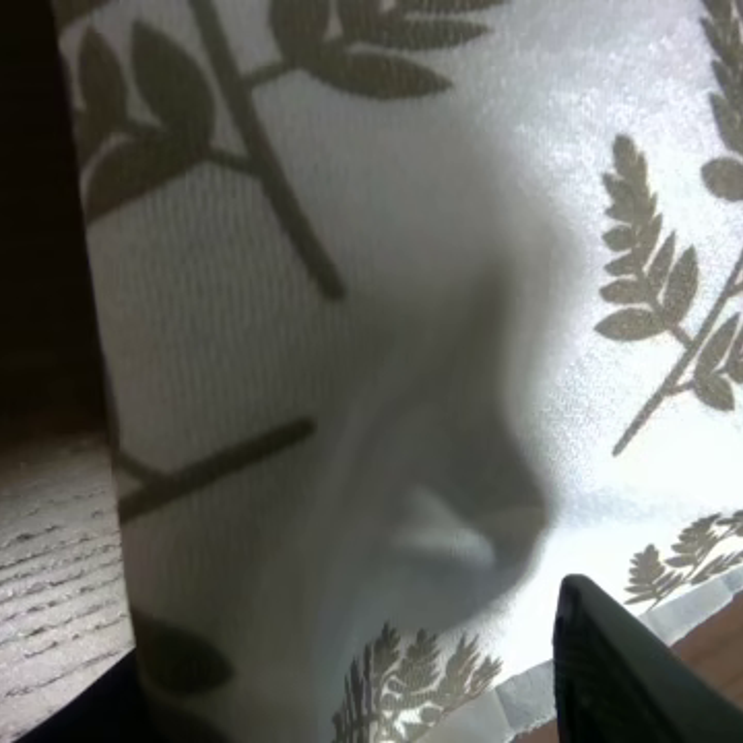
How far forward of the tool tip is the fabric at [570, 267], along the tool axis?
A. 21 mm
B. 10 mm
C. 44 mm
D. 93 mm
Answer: C
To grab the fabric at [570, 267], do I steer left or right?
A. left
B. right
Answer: B
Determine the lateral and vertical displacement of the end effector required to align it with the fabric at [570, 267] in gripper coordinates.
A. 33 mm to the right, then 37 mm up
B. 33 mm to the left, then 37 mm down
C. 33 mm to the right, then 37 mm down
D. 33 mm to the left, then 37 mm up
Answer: A
